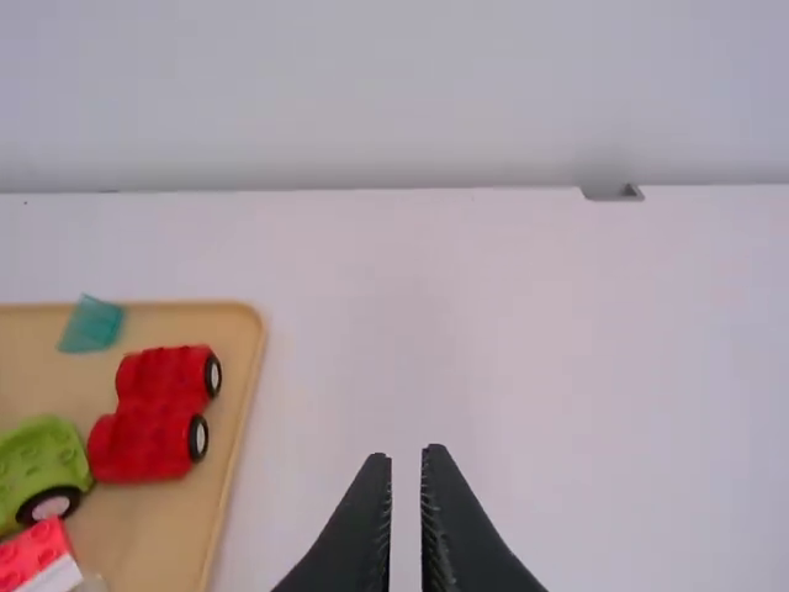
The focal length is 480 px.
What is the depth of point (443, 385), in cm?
34.4
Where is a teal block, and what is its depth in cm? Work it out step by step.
Position in the image: (89, 324)
Endpoints: (85, 353), (102, 300)
Size in pixels = sqrt((102 - 85)**2 + (353 - 300)**2) = 56 px
True size ~ 4.1 cm
Depth = focal length * true size / size in pixels = 480 * 4.1 / 56 = 35.1 cm
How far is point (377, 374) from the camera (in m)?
0.350
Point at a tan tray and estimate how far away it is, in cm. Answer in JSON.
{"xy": [243, 358], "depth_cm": 35.2}
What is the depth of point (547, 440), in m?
0.313
